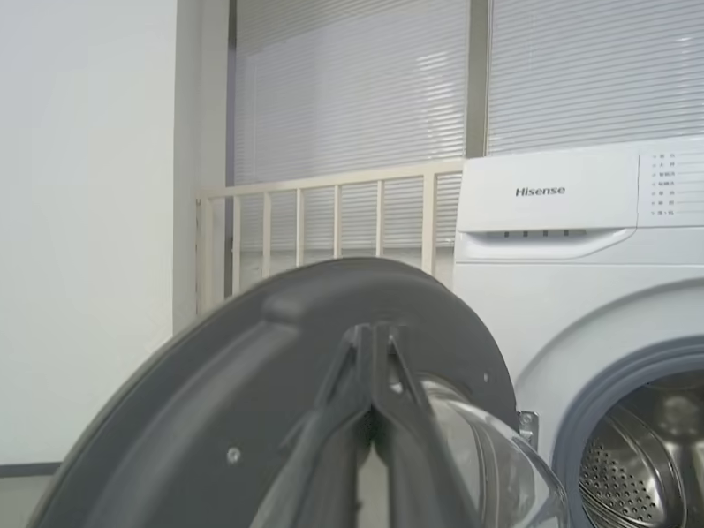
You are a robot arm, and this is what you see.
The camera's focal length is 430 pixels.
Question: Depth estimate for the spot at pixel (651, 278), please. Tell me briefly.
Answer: Roughly 43.8 cm.

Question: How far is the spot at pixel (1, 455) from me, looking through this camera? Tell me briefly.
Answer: Close to 101.4 cm.

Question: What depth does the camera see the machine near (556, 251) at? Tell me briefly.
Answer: Looks like 48.9 cm.

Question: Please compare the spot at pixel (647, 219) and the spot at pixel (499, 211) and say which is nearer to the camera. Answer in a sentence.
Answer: It looks like the spot at pixel (647, 219) is nearer.

